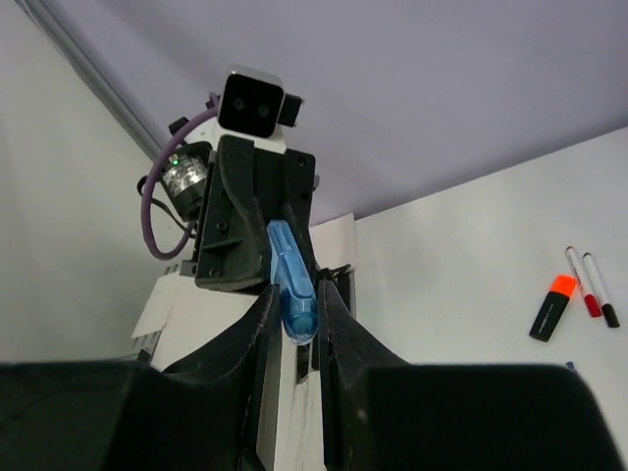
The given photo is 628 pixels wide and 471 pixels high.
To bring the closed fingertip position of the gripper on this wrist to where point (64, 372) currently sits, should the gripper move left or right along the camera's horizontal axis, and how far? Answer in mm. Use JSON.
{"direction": "left", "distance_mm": 17}

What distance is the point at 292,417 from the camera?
61.0cm

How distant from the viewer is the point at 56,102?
821mm

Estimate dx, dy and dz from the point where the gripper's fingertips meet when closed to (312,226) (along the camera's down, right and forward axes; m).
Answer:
(-0.049, -0.003, 0.802)

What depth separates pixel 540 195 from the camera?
27.07 inches

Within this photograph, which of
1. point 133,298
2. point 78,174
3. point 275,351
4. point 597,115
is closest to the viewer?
point 275,351

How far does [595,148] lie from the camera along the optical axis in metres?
0.71

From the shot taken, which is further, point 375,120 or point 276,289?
point 375,120

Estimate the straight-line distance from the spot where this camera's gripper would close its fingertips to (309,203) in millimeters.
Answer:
111

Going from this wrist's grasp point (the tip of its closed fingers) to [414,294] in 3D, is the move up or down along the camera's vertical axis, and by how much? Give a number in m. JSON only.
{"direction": "down", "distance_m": 0.078}

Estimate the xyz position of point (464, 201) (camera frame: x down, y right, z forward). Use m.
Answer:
(-0.073, 0.295, 0.769)

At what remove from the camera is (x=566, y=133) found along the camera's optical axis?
74.8cm

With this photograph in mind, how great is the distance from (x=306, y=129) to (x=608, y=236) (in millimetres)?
546

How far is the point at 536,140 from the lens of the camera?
76.1cm

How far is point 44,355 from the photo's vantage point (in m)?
1.53

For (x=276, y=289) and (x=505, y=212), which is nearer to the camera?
(x=276, y=289)

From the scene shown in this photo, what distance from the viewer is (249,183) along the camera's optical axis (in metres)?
0.24

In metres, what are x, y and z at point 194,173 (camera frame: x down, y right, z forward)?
(-0.054, -0.101, 0.324)

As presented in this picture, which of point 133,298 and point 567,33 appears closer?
point 567,33

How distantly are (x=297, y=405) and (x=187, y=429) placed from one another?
62.4cm

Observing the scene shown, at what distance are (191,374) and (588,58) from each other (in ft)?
2.78

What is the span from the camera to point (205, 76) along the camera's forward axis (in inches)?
28.34

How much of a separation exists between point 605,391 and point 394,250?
0.40 meters

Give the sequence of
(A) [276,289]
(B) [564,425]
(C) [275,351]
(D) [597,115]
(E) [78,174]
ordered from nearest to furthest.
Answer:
(B) [564,425] → (C) [275,351] → (A) [276,289] → (D) [597,115] → (E) [78,174]

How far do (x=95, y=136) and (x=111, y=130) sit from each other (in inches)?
1.80

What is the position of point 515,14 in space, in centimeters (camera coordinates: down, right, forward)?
(-36.4, 32.4, 62.2)

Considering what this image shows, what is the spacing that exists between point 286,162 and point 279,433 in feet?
1.62
